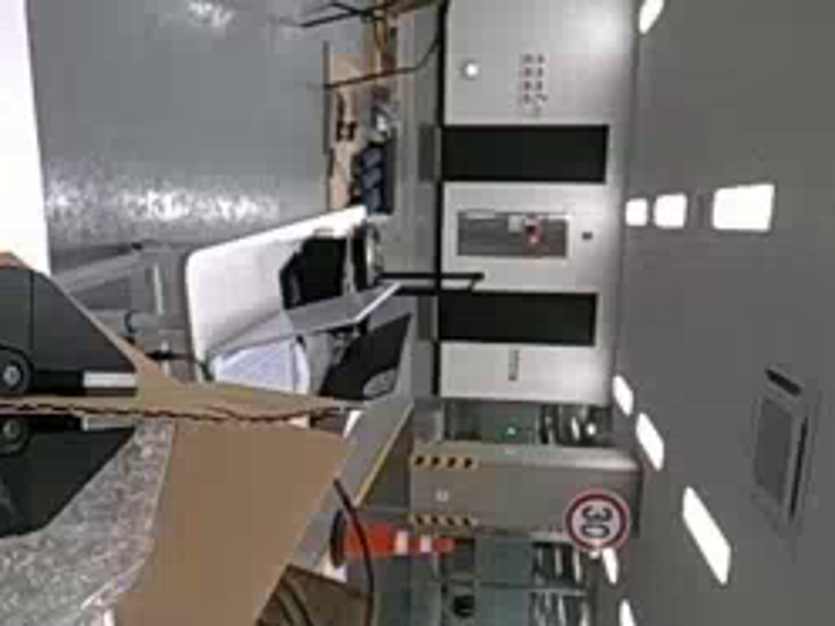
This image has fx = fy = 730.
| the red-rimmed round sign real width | 0.45 m |
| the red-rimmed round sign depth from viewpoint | 5.25 m |
